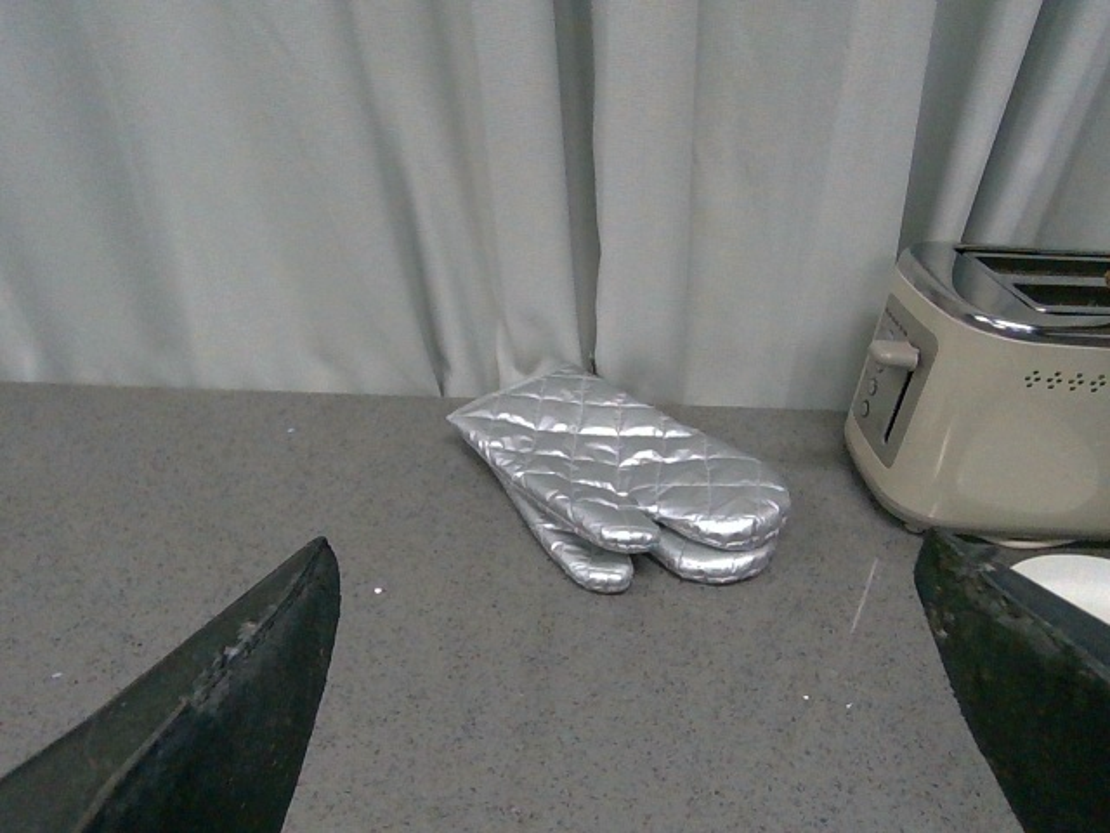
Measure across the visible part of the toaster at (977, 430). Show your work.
Physical size ≈ 22.2 cm
Endpoints: (977, 247), (977, 533)
Apparent size = 533 - 247 = 286 px
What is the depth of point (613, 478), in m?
0.541
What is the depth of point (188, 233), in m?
0.610
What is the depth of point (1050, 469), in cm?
47.8
